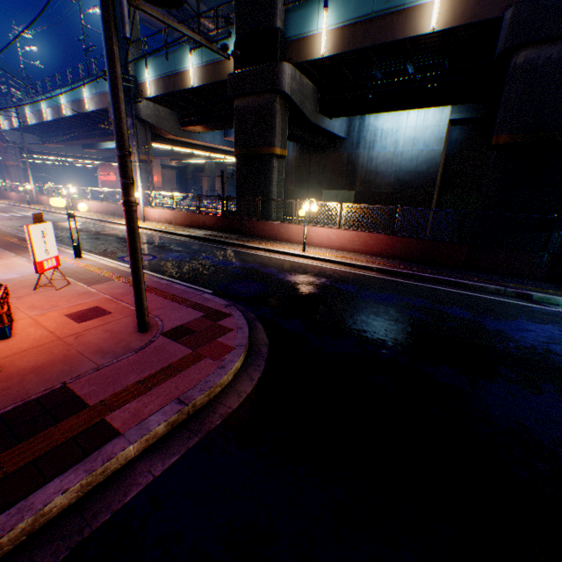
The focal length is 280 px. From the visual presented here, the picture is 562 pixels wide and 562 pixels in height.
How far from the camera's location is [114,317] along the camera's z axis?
5.95 metres

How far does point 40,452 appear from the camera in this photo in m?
2.90

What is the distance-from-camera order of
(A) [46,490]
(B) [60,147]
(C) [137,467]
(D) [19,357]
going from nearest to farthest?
(A) [46,490] → (C) [137,467] → (D) [19,357] → (B) [60,147]

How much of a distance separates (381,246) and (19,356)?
1230cm

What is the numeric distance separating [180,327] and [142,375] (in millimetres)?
1514

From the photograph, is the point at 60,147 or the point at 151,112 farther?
the point at 60,147

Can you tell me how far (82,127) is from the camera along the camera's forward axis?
115 feet

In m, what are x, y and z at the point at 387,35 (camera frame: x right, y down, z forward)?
(4.83, -11.10, 12.71)

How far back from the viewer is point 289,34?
15078 mm

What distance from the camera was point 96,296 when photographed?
23.0ft

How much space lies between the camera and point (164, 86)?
69.0 feet

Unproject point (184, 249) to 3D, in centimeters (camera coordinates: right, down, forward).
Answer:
(-469, -152, 1371)

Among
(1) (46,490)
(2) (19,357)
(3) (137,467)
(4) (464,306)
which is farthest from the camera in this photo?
(4) (464,306)

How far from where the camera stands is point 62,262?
9906mm

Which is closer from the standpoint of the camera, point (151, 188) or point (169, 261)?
point (169, 261)

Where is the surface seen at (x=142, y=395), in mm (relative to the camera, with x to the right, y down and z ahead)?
(-1851, 1534, 3762)

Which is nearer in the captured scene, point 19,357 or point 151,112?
point 19,357

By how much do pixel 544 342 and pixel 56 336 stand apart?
9.90m

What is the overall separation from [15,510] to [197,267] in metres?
8.78

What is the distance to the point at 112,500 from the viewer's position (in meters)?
2.69

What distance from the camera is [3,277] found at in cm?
805

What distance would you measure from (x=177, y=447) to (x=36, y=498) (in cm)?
124

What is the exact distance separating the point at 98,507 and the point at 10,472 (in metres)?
0.93
